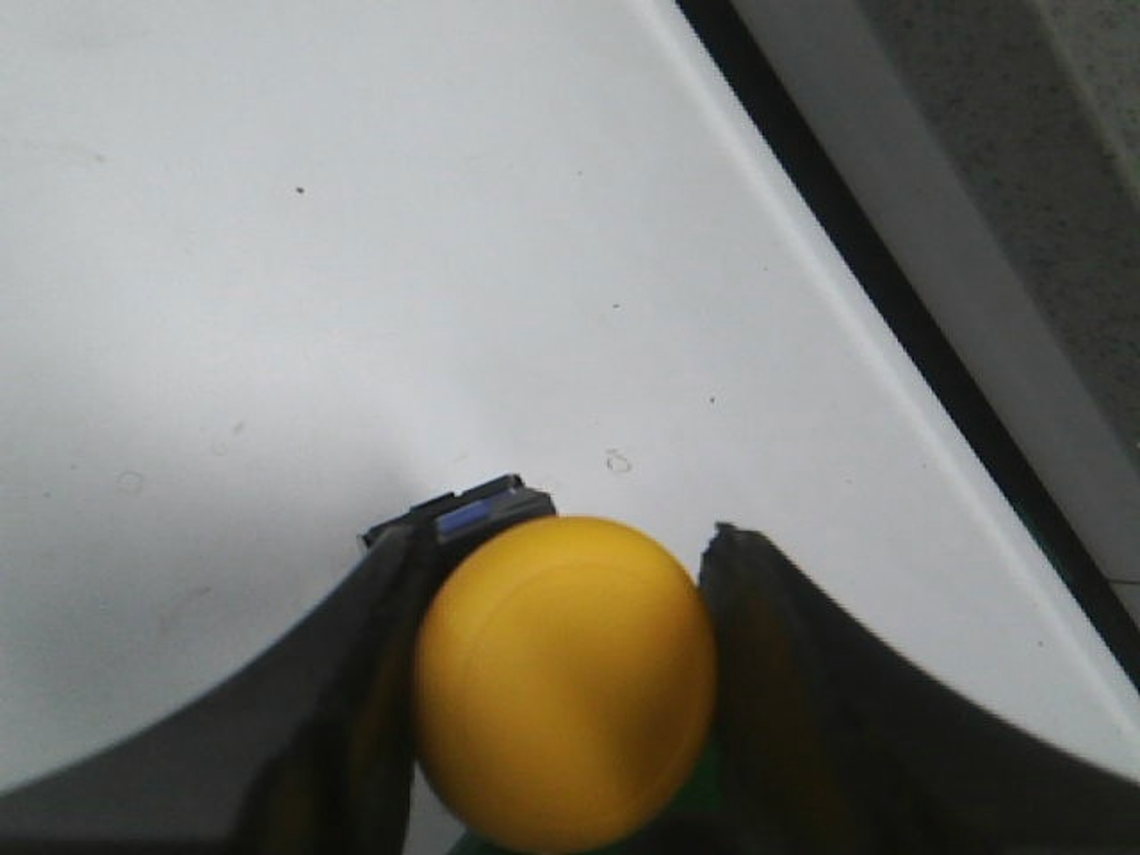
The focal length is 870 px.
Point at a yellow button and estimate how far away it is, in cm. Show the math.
Position in the image: (567, 654)
Opposite edges: (415, 684), (715, 684)
Size in pixels = 715 - 415 = 300 px
True size ~ 3.6 cm
Depth = focal length * true size / size in pixels = 870 * 3.6 / 300 = 10.4 cm
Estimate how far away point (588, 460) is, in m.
0.250
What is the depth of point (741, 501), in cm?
27.5
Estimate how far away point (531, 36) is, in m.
0.254
